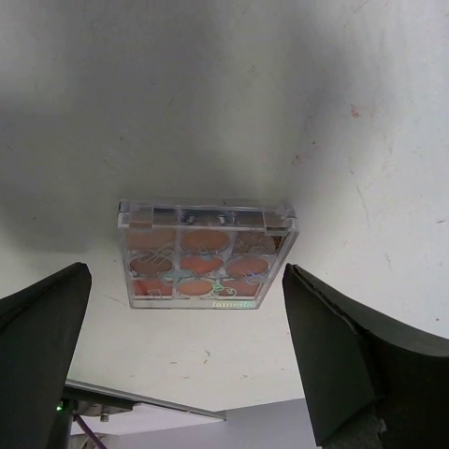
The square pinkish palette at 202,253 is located 10 millimetres from the end effector's fingertips.
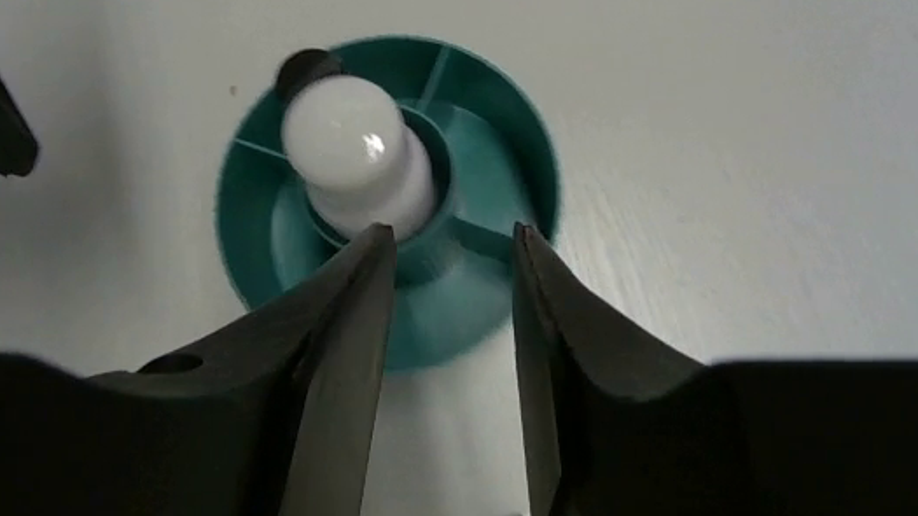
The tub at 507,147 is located 206 millimetres from the end effector's fingertips.
